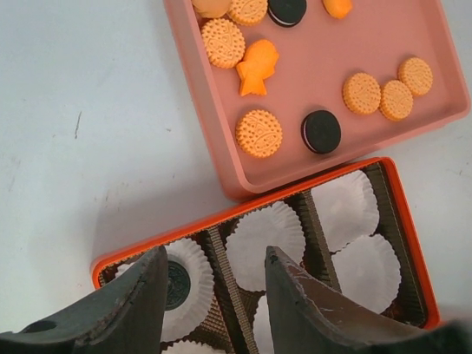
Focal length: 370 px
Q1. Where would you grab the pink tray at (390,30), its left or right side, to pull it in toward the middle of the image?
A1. Left

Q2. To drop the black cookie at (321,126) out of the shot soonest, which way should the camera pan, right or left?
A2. Left

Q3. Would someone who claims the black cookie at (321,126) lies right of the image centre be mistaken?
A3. No

